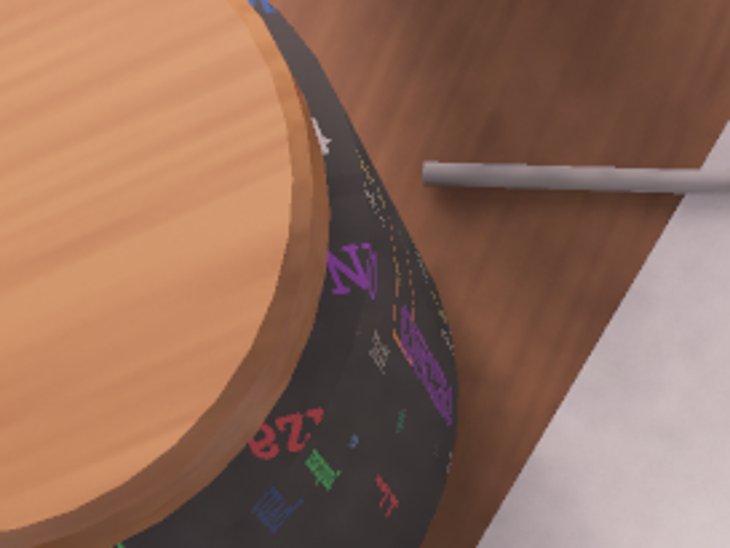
The depth of the jar seen at <49, 300> is 0.337 meters.
The z-distance from the camera to the spot at <597, 300> is 0.434 meters.
The estimated depth of the spot at <54, 185> from the camera is 0.341 meters.
Seen from the camera, the spot at <351, 62> lies at a depth of 0.451 meters.
